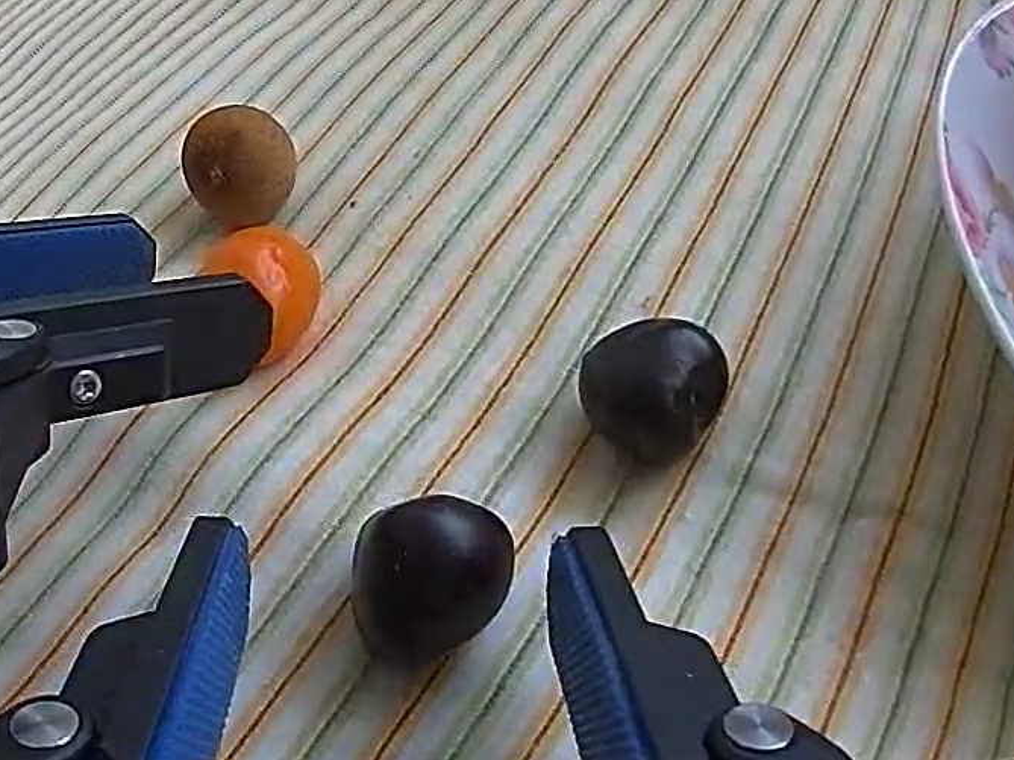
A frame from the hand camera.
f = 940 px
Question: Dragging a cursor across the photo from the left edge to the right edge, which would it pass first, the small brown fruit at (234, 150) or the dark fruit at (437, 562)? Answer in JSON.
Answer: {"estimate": "the small brown fruit"}

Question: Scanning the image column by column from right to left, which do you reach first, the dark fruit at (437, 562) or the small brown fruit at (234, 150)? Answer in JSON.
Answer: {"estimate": "the dark fruit"}

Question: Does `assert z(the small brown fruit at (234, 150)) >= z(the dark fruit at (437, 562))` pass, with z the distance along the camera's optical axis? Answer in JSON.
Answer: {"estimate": "yes"}

